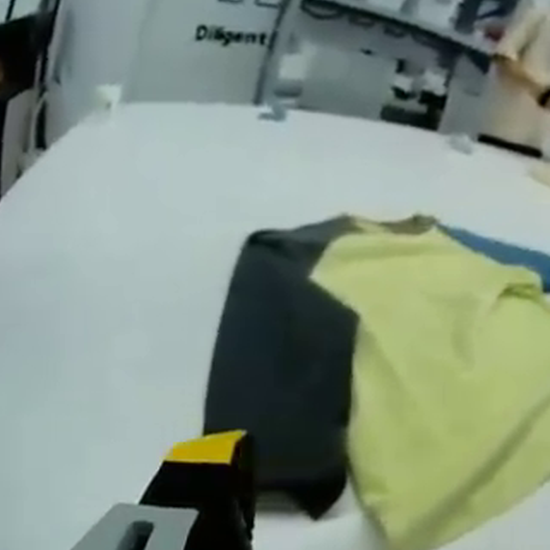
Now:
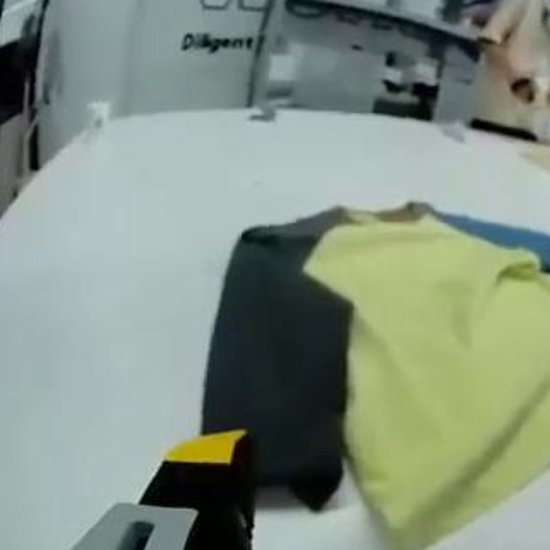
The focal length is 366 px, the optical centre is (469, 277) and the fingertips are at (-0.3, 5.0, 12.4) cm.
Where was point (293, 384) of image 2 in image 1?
[297, 391]
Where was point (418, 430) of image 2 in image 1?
[419, 443]
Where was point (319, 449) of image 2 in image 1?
[321, 458]
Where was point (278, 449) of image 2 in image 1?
[279, 453]
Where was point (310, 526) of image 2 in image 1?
[311, 533]
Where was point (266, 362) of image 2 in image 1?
[270, 367]
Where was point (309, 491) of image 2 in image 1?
[309, 499]
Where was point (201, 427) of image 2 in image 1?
[202, 428]
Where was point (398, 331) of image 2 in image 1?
[402, 343]
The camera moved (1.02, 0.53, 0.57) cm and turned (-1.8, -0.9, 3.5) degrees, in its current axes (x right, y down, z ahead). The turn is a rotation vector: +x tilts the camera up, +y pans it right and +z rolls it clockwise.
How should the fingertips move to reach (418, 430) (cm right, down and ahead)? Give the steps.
Same point in image 1: (419, 443)
Lens distortion: large, but it mostly cancels out here
Without the rotation = (419, 443) rotated by (1.8, 0.9, -3.5) degrees = (435, 432)
Parallax in x = 435 - 418 = 17 px
Pixels from centre = 435 - 469 = -34 px
Depth = (focal length * move right - pixels from centre * move ahead) / parallax = (366 * 1.02 - (-34) * 0.57) / 17 = (373.32 - (-19.38)) / 17 = 392.7 / 17 = 23.1 cm
Right of the camera ~ -3.4 cm
Down from the camera ~ 10.4 cm
From the fingertips = (right, down, depth) - fingertips = (-3.4, 10.4, 23.1) - (-0.3, 5.0, 12.4) = (-3.1, 5.4, 10.7) cm
Between the fingers? no
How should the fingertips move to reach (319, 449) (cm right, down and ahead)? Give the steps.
Same point in image 1: (321, 458)
Lens distortion: too large to triangulate
Depth ~ 18.2 cm
Right of the camera ~ -8.7 cm
Down from the camera ~ 10.0 cm
From the fingertips = (right, down, depth) - fingertips = (-8.7, 10.0, 18.2) - (-0.3, 5.0, 12.4) = (-8.4, 5.0, 5.8) cm
Between the fingers? no
